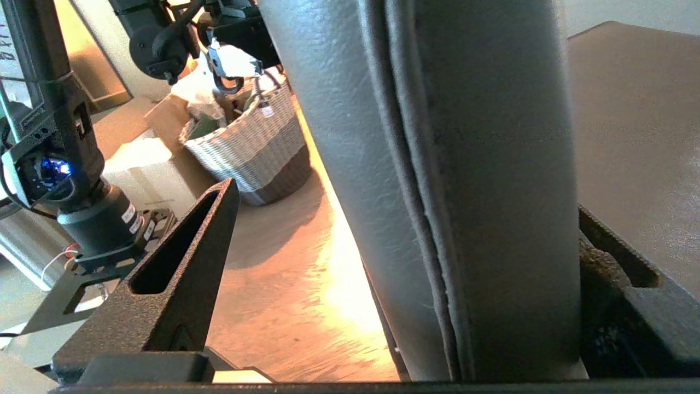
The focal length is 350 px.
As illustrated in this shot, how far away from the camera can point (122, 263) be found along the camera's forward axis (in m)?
0.487

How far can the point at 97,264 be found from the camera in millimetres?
481
